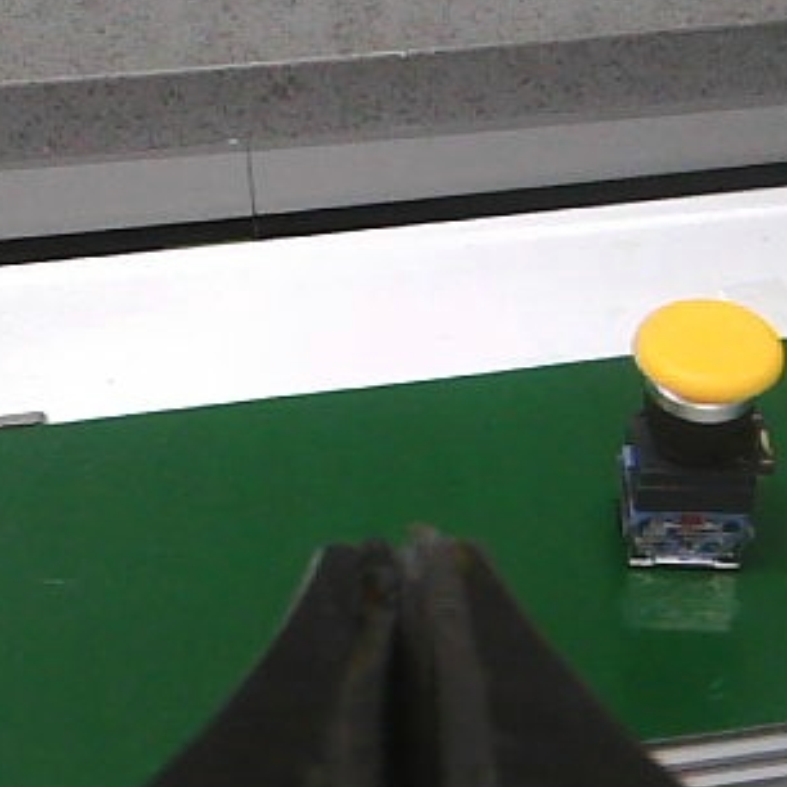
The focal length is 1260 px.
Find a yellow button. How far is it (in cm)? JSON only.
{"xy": [698, 348], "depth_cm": 33.2}
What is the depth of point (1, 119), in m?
0.562
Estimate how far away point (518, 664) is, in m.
0.087
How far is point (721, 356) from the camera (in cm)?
32.9
